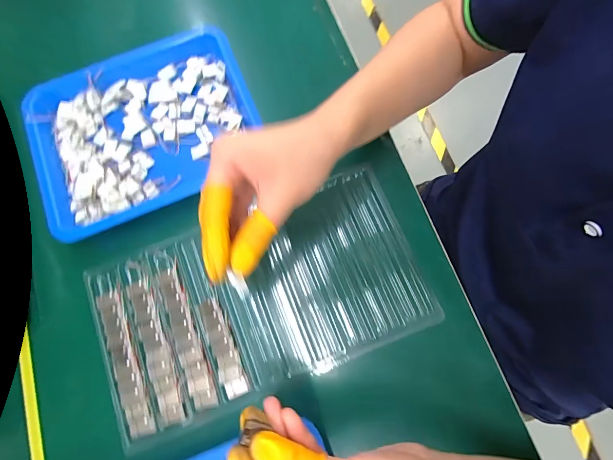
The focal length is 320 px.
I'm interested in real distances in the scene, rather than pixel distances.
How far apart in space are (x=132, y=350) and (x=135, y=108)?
0.795 feet

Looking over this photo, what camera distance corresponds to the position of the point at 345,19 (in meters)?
1.216

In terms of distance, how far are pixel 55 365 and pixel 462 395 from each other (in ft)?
1.201

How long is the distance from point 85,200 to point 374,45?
1.250m

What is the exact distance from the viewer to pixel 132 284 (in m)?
0.291

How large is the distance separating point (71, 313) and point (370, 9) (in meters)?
1.424

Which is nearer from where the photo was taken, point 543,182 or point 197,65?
point 543,182

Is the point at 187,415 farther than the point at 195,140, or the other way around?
the point at 195,140

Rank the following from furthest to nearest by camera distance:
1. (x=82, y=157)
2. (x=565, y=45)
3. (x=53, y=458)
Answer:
(x=82, y=157)
(x=53, y=458)
(x=565, y=45)

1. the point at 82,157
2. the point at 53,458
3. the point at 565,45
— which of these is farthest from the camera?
the point at 82,157

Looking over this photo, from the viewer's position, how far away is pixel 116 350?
0.911 feet

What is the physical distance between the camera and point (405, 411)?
0.288 m

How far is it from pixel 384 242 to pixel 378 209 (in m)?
0.033

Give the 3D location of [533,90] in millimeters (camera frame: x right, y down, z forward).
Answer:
(166, -102, 231)

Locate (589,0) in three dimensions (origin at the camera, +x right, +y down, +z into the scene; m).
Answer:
(0.166, -0.135, 0.185)

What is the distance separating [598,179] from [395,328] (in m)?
0.175

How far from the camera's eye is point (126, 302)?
11.30 inches

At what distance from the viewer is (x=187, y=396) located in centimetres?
26.9

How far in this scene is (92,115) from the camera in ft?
1.086

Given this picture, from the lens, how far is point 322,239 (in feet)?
1.011

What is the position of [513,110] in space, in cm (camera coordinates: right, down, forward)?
(17.0, -9.8, 25.9)

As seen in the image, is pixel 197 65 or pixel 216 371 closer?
pixel 216 371

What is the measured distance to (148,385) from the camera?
0.270 meters
